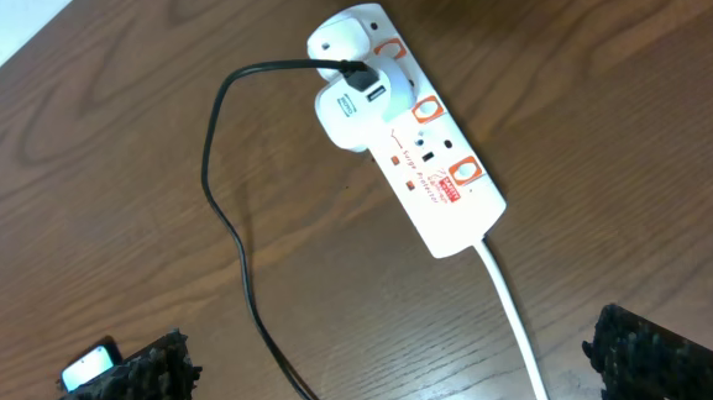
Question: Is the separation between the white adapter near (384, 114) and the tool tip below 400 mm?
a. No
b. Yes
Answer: b. Yes

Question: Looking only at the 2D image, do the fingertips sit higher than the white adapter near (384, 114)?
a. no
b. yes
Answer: a. no

